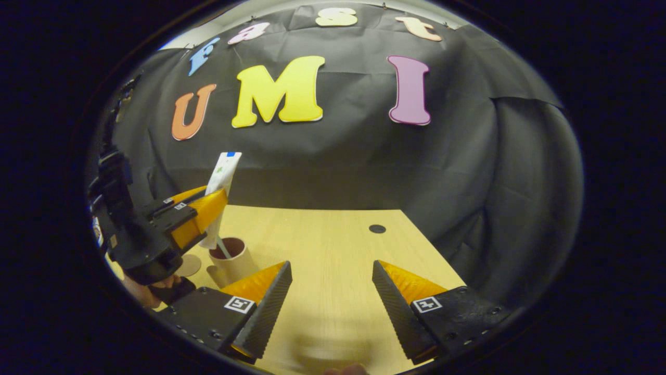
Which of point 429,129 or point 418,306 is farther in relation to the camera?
point 429,129

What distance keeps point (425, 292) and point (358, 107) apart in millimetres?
527

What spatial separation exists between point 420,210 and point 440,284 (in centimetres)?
37.9

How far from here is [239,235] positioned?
16.60 inches

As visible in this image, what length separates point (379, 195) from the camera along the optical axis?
1.960 feet

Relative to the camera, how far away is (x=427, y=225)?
23.42 inches

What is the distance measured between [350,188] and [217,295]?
543mm

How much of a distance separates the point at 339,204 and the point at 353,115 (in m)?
0.355

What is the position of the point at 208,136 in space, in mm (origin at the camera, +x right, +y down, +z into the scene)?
(-496, -251, 486)

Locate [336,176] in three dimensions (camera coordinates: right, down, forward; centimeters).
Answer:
(0.9, -6.1, 55.8)

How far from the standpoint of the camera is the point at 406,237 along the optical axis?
0.448 metres

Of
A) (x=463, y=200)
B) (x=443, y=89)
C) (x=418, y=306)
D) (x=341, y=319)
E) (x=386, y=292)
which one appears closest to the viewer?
(x=418, y=306)

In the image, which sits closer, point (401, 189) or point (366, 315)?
point (366, 315)

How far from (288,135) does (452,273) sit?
640 millimetres

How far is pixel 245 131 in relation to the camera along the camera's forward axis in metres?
0.492

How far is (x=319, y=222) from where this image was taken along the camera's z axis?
1.765 ft

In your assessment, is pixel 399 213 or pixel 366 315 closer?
pixel 366 315

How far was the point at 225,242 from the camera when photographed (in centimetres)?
26.4

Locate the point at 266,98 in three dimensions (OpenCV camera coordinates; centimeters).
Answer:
(-23.2, -36.4, 45.2)

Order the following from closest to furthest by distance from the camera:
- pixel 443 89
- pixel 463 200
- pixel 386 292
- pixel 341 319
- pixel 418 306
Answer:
pixel 418 306, pixel 386 292, pixel 341 319, pixel 443 89, pixel 463 200

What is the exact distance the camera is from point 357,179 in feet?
1.855

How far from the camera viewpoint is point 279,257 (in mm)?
358

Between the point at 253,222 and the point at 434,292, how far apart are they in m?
0.549
